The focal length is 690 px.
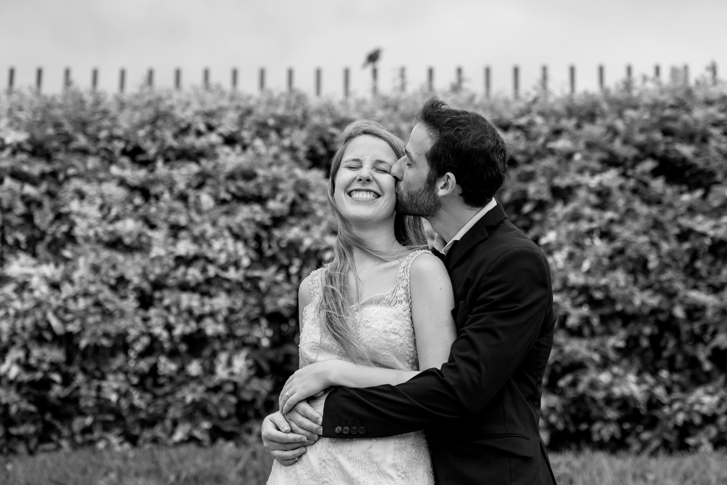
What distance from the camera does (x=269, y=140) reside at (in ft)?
19.6

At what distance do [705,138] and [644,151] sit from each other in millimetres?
517

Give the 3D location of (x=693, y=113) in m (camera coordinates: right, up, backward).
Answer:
(2.71, 1.06, -5.71)

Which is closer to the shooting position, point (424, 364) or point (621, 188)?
point (424, 364)

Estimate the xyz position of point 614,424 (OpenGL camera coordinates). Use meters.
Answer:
(1.95, -1.42, -5.37)

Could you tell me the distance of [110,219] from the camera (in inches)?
222

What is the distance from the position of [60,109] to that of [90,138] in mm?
400

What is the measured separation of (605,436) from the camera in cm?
536

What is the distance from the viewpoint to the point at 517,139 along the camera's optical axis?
5871 mm

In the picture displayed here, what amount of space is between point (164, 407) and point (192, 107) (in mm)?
2520

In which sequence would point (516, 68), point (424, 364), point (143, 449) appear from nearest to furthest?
point (424, 364) < point (143, 449) < point (516, 68)

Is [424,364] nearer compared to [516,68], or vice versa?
[424,364]

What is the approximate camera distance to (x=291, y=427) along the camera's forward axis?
7.80 ft

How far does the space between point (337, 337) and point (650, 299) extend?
3713 millimetres

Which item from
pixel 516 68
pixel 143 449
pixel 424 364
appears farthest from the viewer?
pixel 516 68

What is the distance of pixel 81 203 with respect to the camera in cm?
566

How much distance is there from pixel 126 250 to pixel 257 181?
3.98ft

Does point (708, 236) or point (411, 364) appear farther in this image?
point (708, 236)

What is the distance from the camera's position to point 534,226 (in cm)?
576

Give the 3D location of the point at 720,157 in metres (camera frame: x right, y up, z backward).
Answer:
(2.88, 0.68, -5.61)

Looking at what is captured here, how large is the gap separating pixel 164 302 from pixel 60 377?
3.28ft

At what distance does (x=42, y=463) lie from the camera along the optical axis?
484 centimetres

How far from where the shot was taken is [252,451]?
5025mm
